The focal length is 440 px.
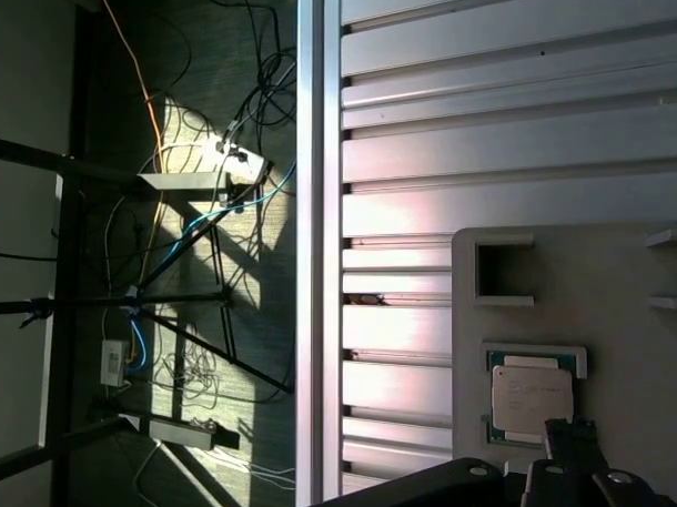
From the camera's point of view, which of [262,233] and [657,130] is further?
[262,233]

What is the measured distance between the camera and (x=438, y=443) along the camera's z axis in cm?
32.0

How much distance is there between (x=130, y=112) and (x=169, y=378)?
2.874 feet

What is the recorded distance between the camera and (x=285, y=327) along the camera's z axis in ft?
4.198

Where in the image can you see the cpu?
(529, 398)

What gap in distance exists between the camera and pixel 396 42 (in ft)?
1.045

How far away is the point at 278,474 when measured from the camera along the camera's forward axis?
4.150 feet

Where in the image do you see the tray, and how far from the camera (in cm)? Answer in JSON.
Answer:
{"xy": [607, 277], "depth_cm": 27.9}

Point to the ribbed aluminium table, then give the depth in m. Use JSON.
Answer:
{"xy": [485, 122], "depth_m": 0.302}

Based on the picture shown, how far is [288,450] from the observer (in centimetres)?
126.4

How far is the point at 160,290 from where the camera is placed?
1352mm

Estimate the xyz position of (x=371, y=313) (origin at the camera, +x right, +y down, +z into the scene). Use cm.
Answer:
(2.5, 4.5, 32.9)

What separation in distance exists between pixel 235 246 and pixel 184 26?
0.721m

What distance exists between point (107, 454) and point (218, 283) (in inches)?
25.95

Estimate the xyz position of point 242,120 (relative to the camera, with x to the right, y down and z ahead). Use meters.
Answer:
(-0.288, -0.399, 1.326)

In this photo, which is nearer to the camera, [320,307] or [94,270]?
[320,307]

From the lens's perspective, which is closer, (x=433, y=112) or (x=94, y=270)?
(x=433, y=112)

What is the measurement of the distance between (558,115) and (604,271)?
105mm

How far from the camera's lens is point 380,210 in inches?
12.63

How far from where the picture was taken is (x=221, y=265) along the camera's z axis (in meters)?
1.317
